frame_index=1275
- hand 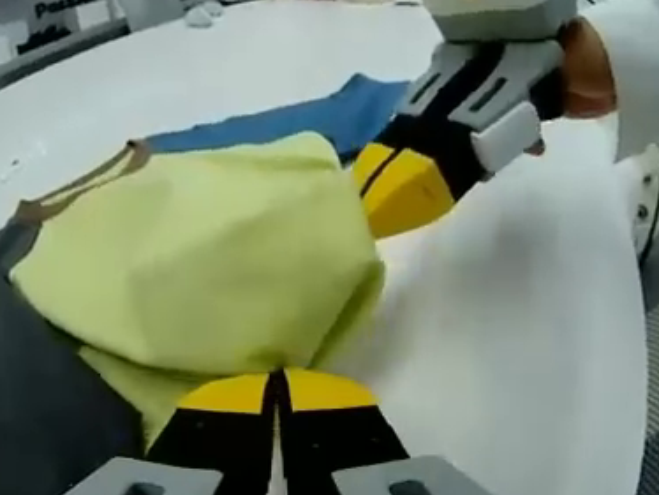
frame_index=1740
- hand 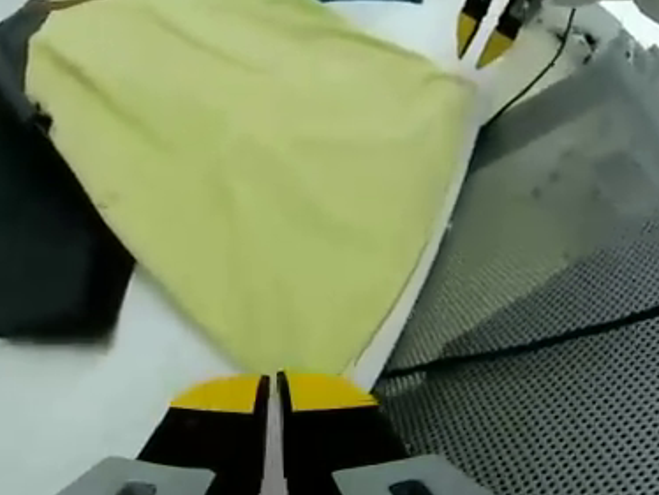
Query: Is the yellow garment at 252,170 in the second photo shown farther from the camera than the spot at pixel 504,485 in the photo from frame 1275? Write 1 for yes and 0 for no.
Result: 1
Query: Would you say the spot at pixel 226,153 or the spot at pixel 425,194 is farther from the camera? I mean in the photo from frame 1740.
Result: The spot at pixel 425,194
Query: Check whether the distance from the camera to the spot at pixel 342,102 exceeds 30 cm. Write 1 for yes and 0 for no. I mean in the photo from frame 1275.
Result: 1
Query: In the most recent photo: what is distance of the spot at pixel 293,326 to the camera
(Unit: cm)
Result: Approximately 18.0 cm
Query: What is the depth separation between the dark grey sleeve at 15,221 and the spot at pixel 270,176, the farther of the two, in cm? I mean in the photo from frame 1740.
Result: Approximately 7.4 cm
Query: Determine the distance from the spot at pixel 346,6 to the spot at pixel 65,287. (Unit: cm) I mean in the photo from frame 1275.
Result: Approximately 118.4 cm
